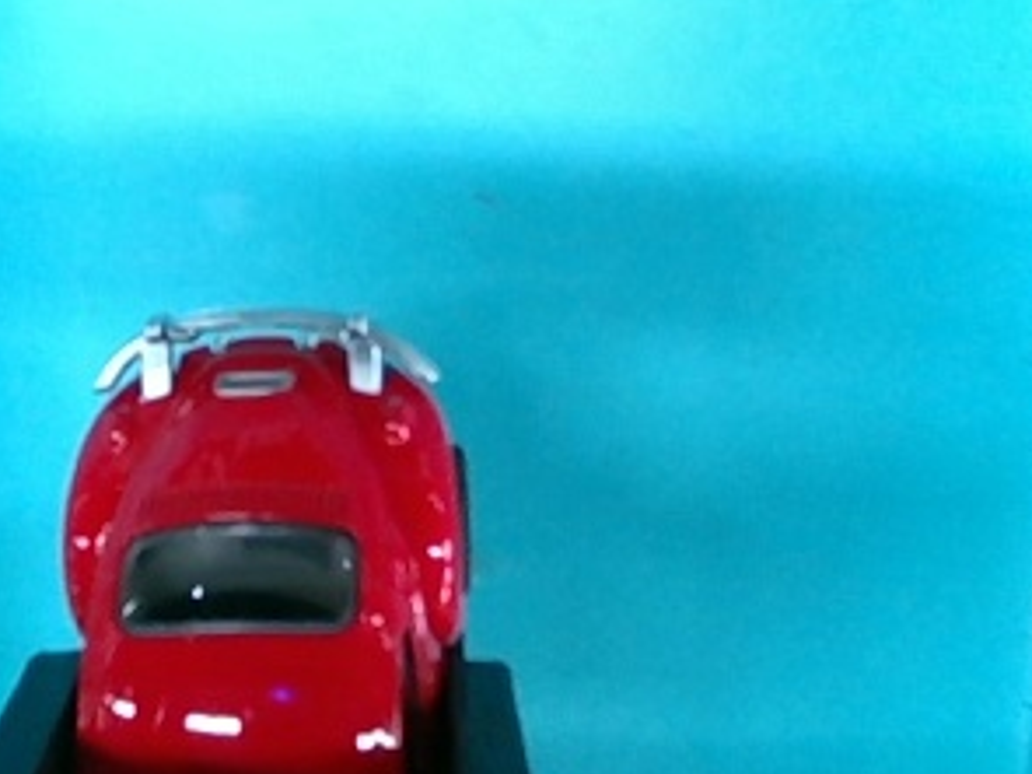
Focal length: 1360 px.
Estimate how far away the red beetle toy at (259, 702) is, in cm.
13.7
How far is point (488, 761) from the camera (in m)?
0.13
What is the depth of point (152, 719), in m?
0.13
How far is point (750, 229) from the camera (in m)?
0.25
